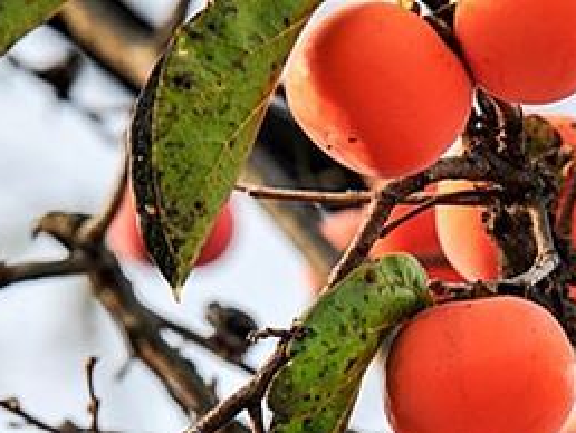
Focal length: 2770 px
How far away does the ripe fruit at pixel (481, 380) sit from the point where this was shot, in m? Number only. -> 0.844
